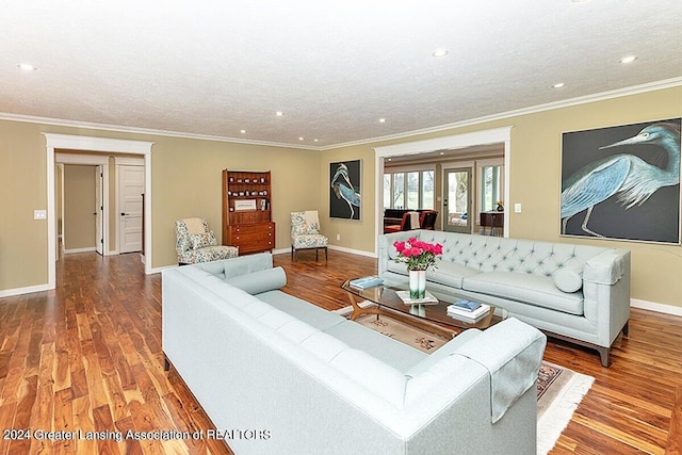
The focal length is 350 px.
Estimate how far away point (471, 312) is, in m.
2.662
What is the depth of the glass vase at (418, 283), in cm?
303.3
